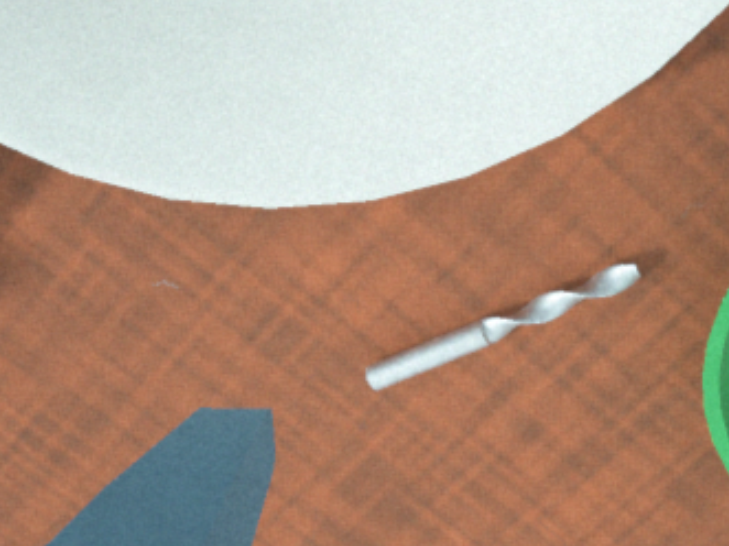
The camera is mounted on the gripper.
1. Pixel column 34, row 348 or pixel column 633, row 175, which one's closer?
Pixel column 633, row 175.
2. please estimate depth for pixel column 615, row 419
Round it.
About 22 cm.
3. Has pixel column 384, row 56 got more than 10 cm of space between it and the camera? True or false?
True.
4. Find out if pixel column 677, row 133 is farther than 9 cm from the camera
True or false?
True.
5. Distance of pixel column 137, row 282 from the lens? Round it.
About 22 cm.
